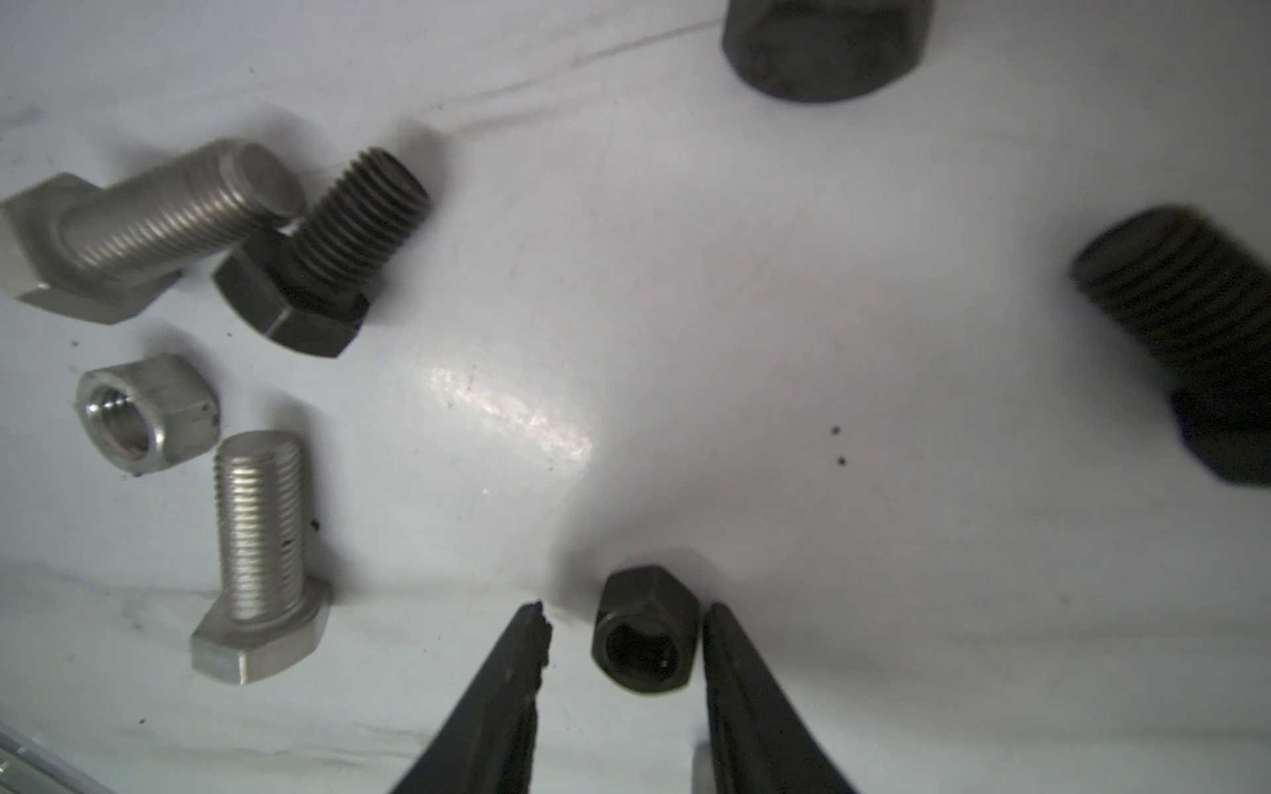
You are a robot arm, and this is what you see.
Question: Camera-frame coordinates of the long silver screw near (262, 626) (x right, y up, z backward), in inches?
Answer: (-3.2, -2.1, -4.0)

